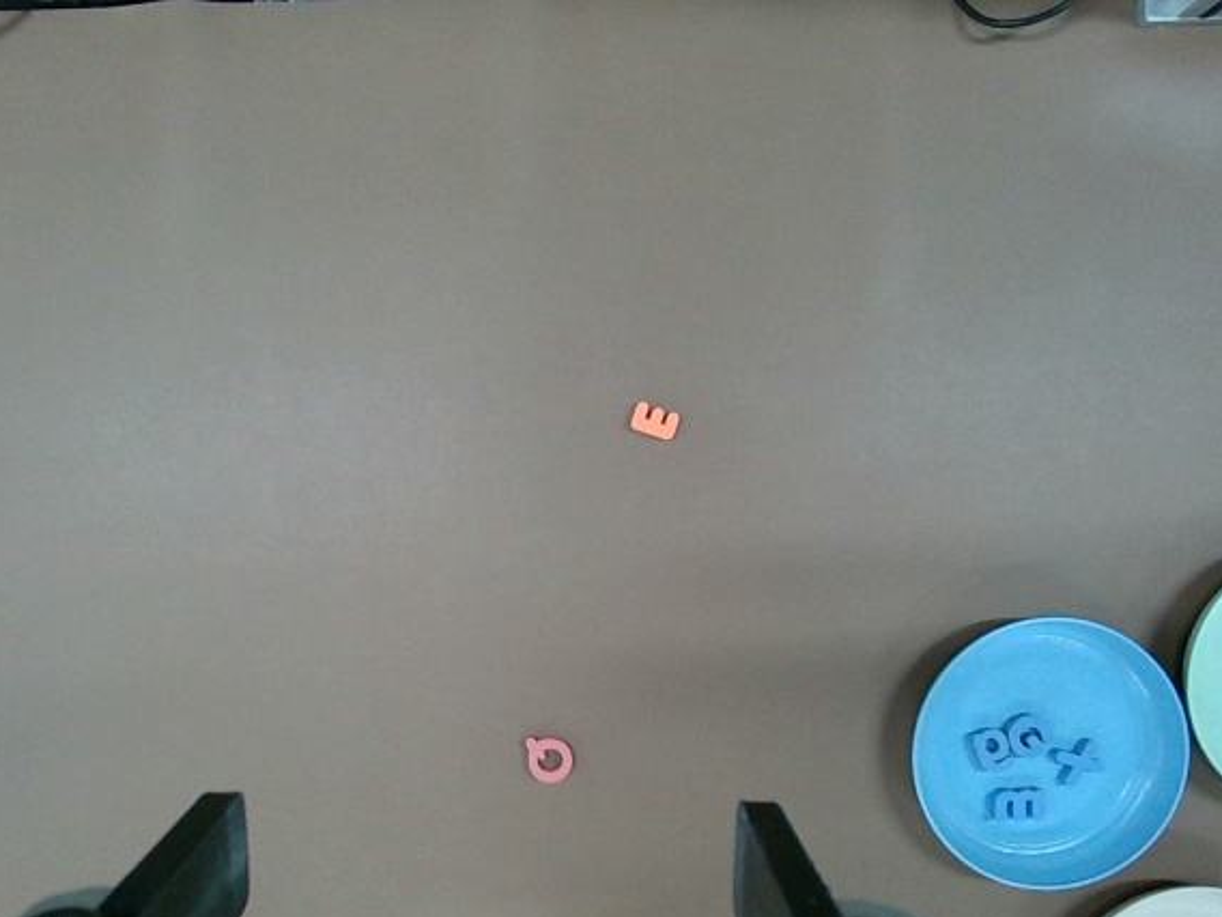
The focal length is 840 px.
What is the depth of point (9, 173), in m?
0.60
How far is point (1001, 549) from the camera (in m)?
0.61
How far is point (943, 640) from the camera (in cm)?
61.5
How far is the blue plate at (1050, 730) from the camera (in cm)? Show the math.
True span ≈ 19.8 cm
Opposite edges: (952, 851), (1148, 655)
Span in the image = √((1148 - 952)² + (851 - 655)²) = 277 px
Distance from the camera = focal length × true span / span in the image = 840 × 19.8 / 277 = 60.0 cm
